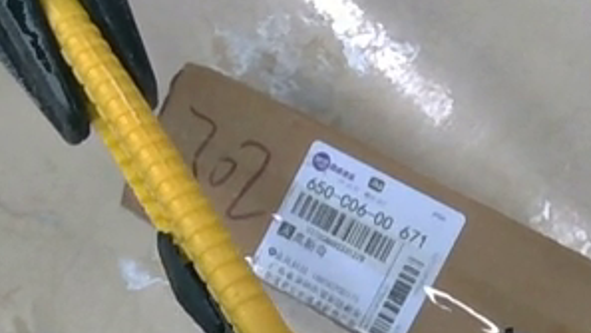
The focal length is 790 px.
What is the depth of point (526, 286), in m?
0.318
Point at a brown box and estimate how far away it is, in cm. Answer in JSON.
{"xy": [506, 278], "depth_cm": 32.0}
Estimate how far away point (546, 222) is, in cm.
38.7
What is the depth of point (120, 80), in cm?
15.2
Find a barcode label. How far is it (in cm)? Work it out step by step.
Pixel: (321, 214)
Endpoints: (295, 200), (389, 252)
Span in pixels = √((389 − 295)² + (252 − 200)²) = 107 px
Real span ≈ 4.7 cm
Distance from the camera = focal length × real span / span in pixels = 790 × 4.7 / 107 = 34.7 cm
